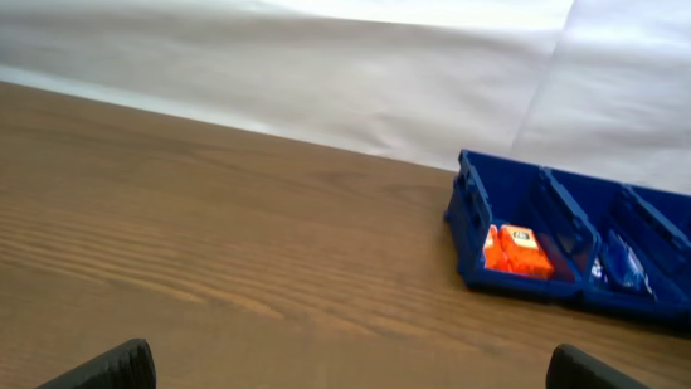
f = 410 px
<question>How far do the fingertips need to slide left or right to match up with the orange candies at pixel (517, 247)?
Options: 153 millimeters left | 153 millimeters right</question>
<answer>153 millimeters right</answer>
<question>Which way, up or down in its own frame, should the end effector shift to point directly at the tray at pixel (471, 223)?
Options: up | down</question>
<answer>down</answer>
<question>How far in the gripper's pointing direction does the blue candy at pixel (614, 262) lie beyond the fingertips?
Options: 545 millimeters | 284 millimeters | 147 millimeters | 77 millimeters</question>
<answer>284 millimeters</answer>
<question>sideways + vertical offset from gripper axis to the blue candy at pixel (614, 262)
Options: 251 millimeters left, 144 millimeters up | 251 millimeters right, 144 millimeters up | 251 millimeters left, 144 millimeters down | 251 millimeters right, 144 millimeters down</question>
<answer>251 millimeters right, 144 millimeters down</answer>
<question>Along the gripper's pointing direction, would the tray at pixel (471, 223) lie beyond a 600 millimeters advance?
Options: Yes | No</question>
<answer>No</answer>
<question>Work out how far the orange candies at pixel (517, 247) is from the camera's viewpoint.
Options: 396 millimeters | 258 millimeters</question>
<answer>396 millimeters</answer>
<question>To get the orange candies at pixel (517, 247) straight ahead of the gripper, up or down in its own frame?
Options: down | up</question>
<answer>down</answer>
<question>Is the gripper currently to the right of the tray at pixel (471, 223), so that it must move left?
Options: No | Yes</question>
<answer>No</answer>
